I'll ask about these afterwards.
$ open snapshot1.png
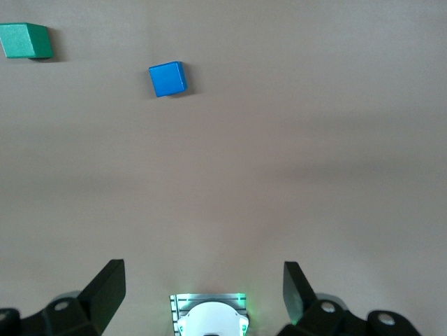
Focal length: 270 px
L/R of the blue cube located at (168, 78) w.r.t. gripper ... Left
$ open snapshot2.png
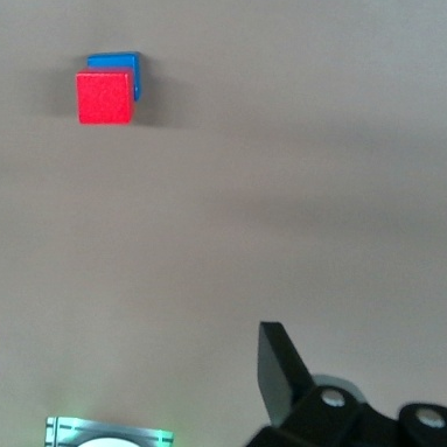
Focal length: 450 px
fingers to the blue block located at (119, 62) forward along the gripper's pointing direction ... 12.6 in
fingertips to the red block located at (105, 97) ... Left: 1.5 in, up: 3.8 in, forward: 10.8 in
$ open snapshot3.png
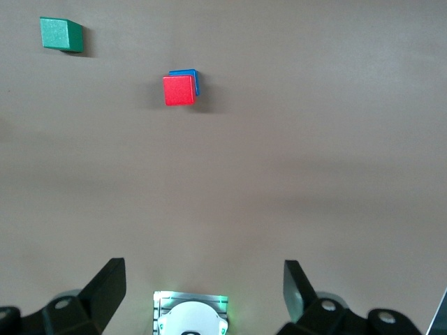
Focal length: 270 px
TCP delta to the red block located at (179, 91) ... Left: 2.6 in, up: 6.2 in, forward: 12.7 in
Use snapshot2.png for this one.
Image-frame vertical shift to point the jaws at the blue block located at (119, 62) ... Up
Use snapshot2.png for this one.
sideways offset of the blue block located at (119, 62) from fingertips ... Left: 1.1 in
